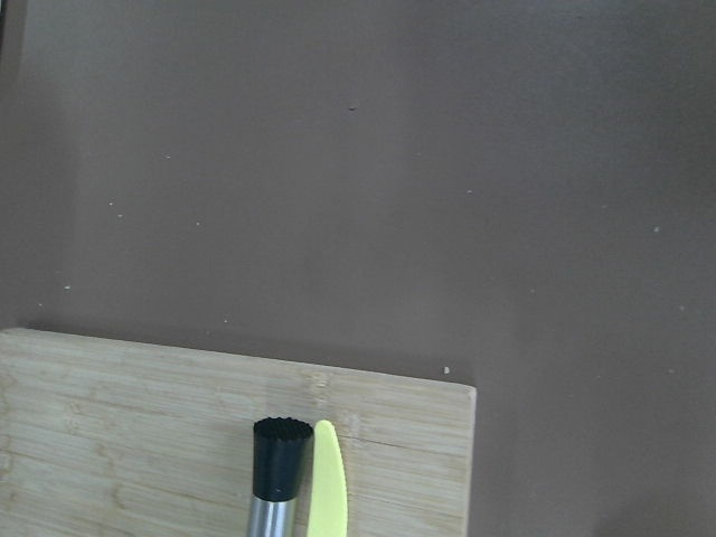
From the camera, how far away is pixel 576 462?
0.26m

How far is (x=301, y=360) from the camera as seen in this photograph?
0.31 metres

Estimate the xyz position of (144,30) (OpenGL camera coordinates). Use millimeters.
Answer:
(-145, 160, -350)

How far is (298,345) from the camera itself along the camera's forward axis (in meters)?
0.31

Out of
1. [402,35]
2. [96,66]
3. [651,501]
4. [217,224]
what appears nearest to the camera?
[651,501]

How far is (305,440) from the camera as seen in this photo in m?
0.27

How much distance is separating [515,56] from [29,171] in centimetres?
34.6

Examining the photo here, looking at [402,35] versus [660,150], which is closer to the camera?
[660,150]

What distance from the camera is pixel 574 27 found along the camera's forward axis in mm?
264

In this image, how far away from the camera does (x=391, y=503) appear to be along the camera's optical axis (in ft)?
0.90

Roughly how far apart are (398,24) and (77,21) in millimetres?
239

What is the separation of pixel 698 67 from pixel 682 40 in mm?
15

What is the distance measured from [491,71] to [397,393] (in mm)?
179

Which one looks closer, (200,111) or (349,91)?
(349,91)

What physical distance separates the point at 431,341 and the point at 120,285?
216mm

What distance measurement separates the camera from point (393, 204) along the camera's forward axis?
29.4 centimetres

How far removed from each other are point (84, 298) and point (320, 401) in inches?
7.65

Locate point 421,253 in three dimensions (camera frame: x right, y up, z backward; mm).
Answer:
(34, 7, -288)

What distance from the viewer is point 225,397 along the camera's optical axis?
30.6cm

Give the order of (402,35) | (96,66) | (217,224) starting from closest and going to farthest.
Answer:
(402,35) → (217,224) → (96,66)

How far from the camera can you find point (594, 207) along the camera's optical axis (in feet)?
0.85

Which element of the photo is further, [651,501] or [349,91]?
[349,91]

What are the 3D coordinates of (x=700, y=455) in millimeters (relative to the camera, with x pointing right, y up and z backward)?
(162, -90, -245)
